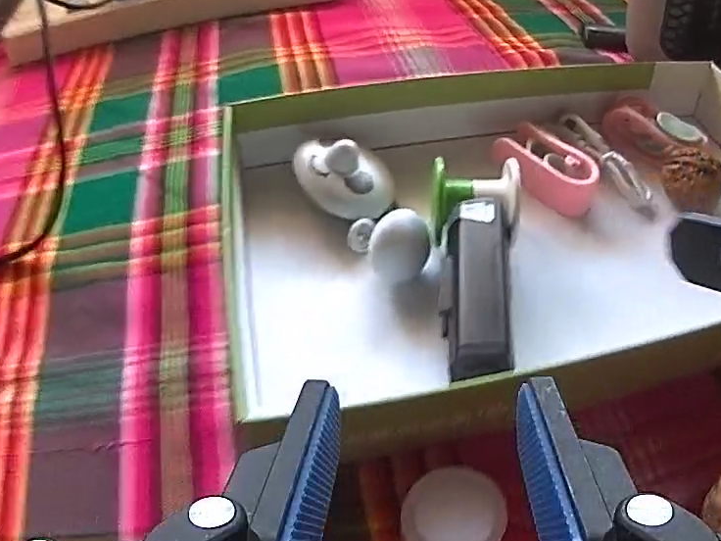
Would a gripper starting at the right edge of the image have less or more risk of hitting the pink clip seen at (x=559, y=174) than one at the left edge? more
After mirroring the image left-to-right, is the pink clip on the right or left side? left
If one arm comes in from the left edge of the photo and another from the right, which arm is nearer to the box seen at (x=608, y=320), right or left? right
